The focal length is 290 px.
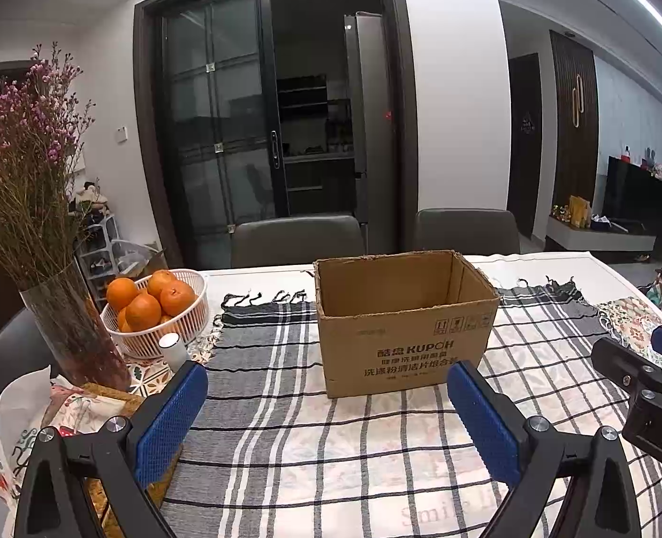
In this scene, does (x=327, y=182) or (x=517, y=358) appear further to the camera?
(x=327, y=182)

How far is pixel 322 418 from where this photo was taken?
0.356 m

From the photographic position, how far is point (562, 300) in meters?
0.532

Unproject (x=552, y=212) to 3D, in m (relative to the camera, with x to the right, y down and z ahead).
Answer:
(2.194, -0.587, 2.242)

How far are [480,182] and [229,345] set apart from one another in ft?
5.092

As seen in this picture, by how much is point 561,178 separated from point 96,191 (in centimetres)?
384.6

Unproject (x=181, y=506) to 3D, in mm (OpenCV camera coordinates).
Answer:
(-179, 281, 226)

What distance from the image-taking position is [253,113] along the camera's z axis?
4.608ft

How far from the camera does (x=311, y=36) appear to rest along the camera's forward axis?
140.6 centimetres

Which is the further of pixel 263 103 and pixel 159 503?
pixel 263 103

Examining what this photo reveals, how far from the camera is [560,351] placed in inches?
15.75

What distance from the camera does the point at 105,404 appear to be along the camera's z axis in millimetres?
219

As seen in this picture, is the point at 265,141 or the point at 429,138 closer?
the point at 429,138

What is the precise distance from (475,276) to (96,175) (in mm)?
2113

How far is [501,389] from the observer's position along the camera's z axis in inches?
14.12

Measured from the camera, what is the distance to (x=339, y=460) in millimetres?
297

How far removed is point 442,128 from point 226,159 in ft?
3.969
